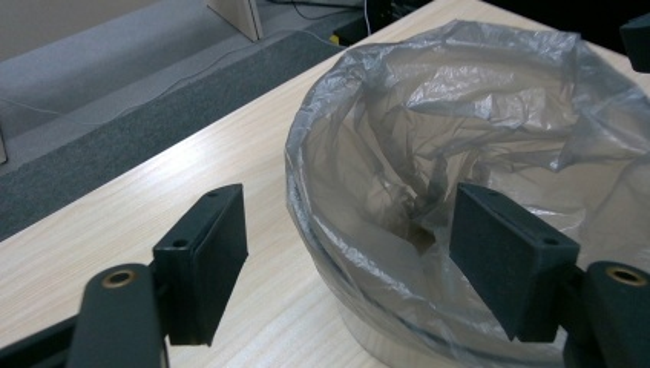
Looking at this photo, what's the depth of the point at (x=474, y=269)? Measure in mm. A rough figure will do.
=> 91 mm, roughly.
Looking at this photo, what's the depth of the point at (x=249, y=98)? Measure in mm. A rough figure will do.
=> 1390 mm, roughly.
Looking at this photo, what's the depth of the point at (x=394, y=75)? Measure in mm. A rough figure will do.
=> 162 mm, roughly.
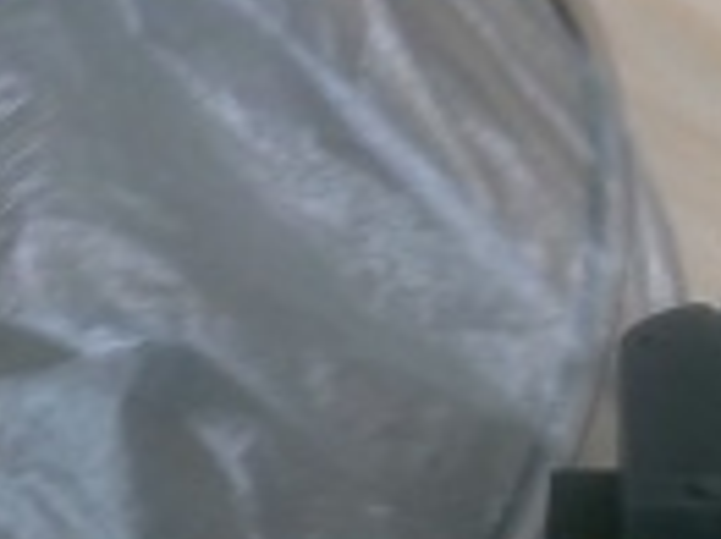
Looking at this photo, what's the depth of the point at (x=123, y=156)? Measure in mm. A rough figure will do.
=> 274 mm, roughly.
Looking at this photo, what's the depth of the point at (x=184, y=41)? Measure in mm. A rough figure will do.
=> 278 mm, roughly.
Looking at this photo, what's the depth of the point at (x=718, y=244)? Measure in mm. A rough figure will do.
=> 288 mm, roughly.
